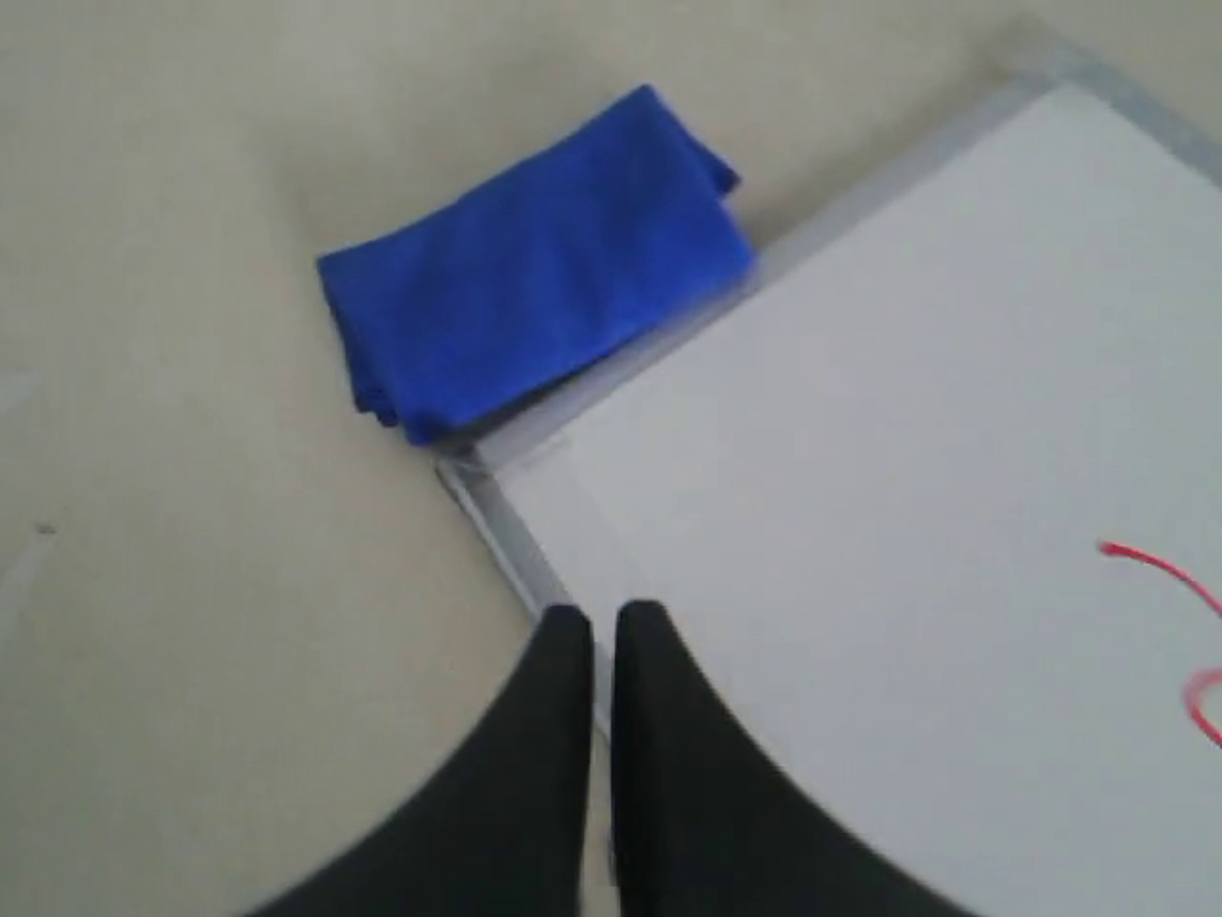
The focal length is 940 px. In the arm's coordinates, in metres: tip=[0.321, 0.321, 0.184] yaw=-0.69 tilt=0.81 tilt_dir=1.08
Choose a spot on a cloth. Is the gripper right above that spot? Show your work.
Cloth: pixel (537, 260)
Going straight down, the gripper lands at: (714, 780)
Error right in the picture: about -0.053 m
Error up in the picture: about 0.170 m
Picture right, in the arm's axes = (cos(yaw), sin(yaw)) = (cos(-0.69), sin(-0.69)) = (0.771, -0.637)
Picture up, in the arm's axes = (-sin(yaw), cos(yaw)) = (0.637, 0.771)
Move = error right * picture right + error up * picture up = -0.053 * (0.771, -0.637) + 0.170 * (0.637, 0.771) = (0.067, 0.165) m
New position = tip + move = (0.321, 0.321) + (0.067, 0.165) = (0.388, 0.486) m
Length of the move = sqrt(0.067^2 + 0.165^2) = 0.178 m
Lined up (within 0.02 m)? 0.178 >= 0.02, so no
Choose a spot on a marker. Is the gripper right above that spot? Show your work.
Marker: pixel (1207, 597)
Going straight down, the gripper lands at: (714, 780)
Error right in the picture: about 0.148 m
Error up in the picture: about 0.052 m
Picture right, in the arm's axes = (cos(yaw), sin(yaw)) = (cos(-0.69), sin(-0.69)) = (0.771, -0.637)
Picture up, in the arm's axes = (-sin(yaw), cos(yaw)) = (0.637, 0.771)
Move = error right * picture right + error up * picture up = 0.148 * (0.771, -0.637) + 0.052 * (0.637, 0.771) = (0.147, -0.054) m
New position = tip + move = (0.321, 0.321) + (0.147, -0.054) = (0.468, 0.267) m
Length of the move = sqrt(0.147^2 + (-0.054)^2) = 0.157 m
Lined up (within 0.02 m)? 0.157 >= 0.02, so no
